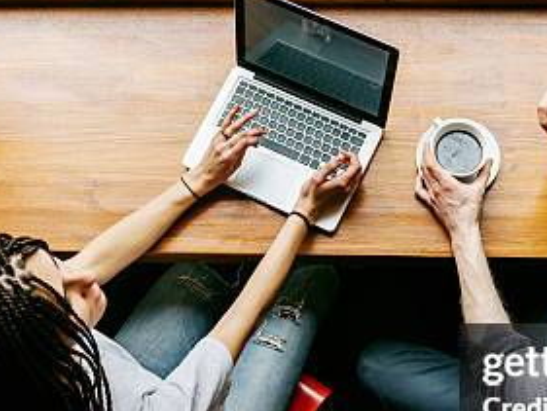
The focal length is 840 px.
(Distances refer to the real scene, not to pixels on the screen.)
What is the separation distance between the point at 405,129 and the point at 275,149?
25 centimetres

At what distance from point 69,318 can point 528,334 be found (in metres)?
0.90

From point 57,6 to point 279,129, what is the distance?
56cm

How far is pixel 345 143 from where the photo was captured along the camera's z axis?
1.58m

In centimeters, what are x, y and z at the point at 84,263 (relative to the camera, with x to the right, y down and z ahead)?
(-33, 10, 150)

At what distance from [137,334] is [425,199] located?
2.09 feet

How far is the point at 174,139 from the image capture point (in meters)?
1.64

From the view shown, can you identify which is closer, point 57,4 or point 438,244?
point 438,244

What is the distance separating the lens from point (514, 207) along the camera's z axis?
151 centimetres

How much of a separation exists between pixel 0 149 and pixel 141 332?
0.44 m

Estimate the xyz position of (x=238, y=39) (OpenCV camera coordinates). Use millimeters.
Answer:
(-63, -310, 1616)

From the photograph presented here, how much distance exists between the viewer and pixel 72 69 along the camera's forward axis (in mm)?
1736

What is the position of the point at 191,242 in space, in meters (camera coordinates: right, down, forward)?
(-0.15, 0.07, 1.54)

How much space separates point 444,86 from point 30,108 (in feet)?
2.65

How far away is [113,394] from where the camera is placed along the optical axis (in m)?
1.30

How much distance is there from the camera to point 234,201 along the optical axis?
5.16 ft

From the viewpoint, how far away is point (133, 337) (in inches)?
66.8

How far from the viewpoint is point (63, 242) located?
5.11 feet

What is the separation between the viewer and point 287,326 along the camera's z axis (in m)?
1.67

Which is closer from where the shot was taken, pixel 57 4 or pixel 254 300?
pixel 254 300
